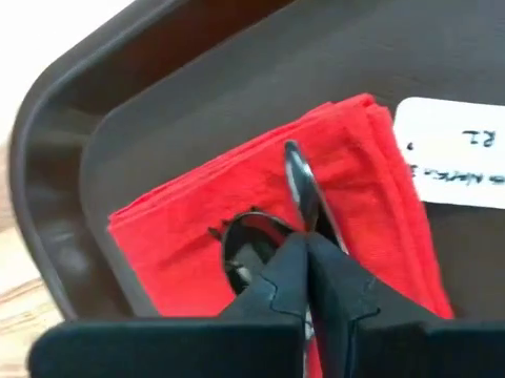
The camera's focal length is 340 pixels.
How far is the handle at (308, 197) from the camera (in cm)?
12.1
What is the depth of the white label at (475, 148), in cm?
11.8
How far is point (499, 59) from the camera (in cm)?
11.3
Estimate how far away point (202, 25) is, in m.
0.127
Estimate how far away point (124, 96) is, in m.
0.151
